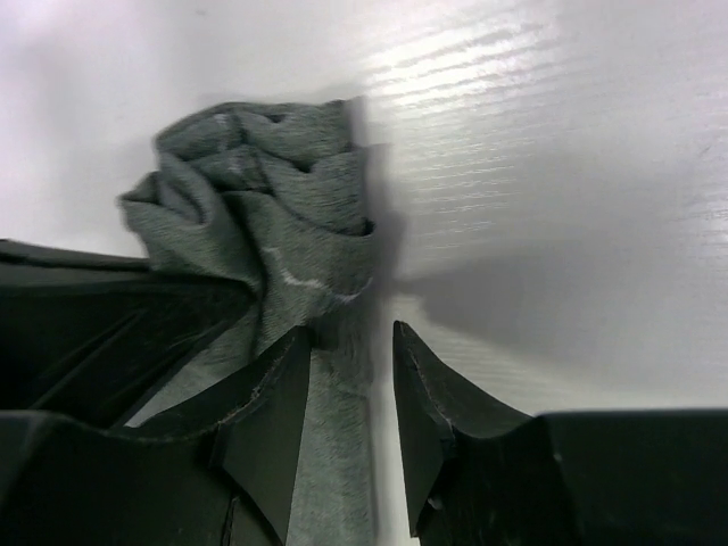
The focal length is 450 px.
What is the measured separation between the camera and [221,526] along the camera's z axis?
65mm

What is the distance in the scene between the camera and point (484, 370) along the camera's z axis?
153 millimetres

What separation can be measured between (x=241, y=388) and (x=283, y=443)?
0.018 metres

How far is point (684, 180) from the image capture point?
4.00 inches

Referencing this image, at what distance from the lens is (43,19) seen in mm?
190

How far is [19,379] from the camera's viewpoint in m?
0.129

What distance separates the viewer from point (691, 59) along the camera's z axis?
0.092 meters

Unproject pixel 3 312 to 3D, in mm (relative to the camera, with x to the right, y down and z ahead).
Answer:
(-99, 10, 121)

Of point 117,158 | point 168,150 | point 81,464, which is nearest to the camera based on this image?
point 81,464

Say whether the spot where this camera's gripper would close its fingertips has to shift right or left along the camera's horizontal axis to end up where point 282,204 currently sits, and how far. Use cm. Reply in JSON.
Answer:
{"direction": "left", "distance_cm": 2.2}

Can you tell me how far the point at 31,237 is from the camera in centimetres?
29.0

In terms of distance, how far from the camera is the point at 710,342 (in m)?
0.113

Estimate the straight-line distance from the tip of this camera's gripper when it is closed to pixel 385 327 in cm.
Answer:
2.2

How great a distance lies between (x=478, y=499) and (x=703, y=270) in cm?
9.4

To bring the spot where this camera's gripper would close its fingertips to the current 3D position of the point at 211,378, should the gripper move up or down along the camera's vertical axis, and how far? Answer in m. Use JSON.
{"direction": "down", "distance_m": 0.023}

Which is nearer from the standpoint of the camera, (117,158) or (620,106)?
(620,106)

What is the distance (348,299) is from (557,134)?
8.1 centimetres

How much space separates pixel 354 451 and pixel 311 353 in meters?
0.056

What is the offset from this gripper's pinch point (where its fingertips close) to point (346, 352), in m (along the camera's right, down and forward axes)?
(-0.002, 0.009, 0.020)

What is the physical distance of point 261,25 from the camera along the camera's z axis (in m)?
0.139

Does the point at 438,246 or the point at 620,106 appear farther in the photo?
the point at 438,246

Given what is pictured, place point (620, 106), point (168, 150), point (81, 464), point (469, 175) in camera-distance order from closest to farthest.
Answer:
point (81, 464)
point (620, 106)
point (469, 175)
point (168, 150)

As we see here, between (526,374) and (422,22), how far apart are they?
10.9 cm

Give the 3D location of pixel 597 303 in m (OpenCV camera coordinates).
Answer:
(0.064, 0.007, 0.124)

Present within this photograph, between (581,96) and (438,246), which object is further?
(438,246)

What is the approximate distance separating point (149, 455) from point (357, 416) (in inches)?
5.90

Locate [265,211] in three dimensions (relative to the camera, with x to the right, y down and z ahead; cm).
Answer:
(-3.3, -2.2, 14.9)
